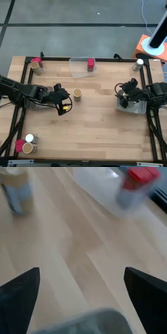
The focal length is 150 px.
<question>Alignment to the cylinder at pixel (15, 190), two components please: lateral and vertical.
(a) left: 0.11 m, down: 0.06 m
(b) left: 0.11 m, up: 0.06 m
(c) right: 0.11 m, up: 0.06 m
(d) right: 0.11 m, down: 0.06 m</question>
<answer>(b)</answer>
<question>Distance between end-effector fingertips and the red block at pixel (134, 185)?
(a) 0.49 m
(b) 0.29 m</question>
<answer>(b)</answer>
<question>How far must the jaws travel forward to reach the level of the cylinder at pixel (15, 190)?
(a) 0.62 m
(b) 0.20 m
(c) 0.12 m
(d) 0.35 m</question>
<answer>(b)</answer>
